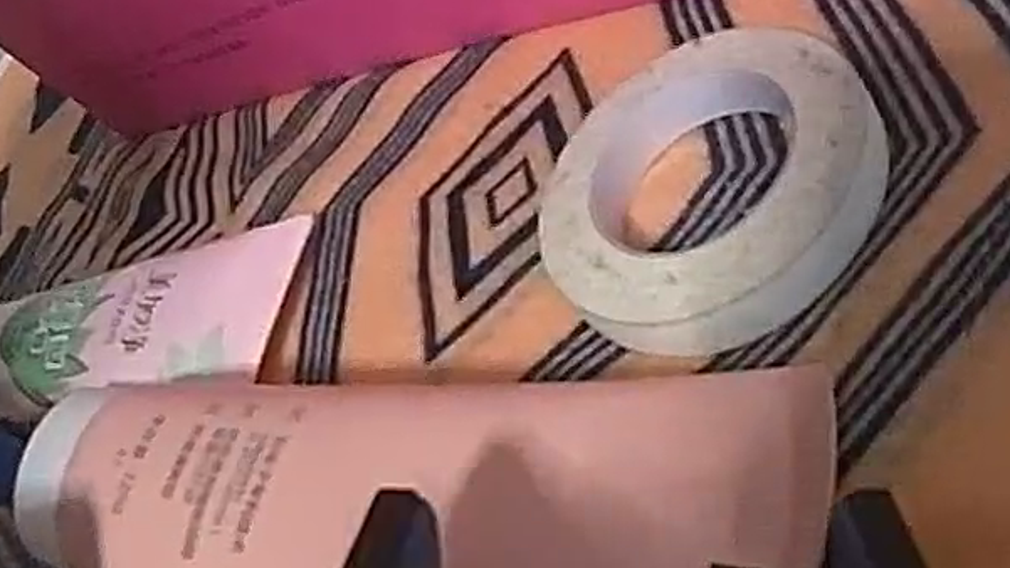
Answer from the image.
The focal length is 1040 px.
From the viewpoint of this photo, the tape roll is 146 millimeters away.
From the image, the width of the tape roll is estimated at 56 millimeters.
